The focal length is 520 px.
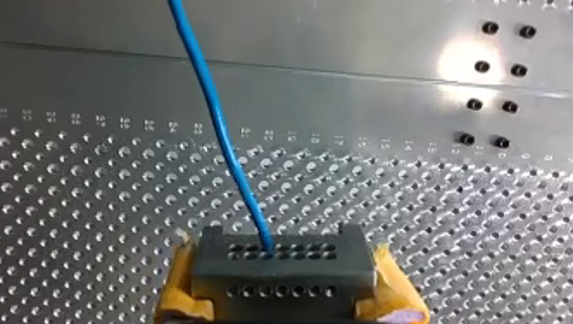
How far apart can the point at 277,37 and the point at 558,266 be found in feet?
1.074

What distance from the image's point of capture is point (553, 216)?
466mm

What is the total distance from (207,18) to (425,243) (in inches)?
10.63

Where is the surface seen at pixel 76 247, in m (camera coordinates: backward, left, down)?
(-0.460, 0.188, 0.077)

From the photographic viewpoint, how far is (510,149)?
1.472 feet

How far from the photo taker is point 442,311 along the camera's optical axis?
48.7 centimetres

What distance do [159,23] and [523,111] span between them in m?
0.305

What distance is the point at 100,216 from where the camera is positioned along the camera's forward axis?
456 millimetres

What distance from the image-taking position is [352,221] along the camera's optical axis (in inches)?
18.18

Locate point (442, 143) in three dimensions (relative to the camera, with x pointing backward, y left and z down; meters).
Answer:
(-0.446, -0.132, -0.015)

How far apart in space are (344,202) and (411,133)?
0.269 feet

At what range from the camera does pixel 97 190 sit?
0.447 m

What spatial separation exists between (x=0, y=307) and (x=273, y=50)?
344mm

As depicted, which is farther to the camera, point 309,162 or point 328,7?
point 309,162

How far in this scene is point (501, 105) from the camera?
439mm

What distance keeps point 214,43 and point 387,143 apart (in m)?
0.165

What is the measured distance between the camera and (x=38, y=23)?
16.21 inches

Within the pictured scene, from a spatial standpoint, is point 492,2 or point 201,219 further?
point 201,219

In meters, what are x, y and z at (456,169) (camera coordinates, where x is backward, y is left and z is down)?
(-0.452, -0.146, 0.007)

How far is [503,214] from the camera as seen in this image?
0.466 meters
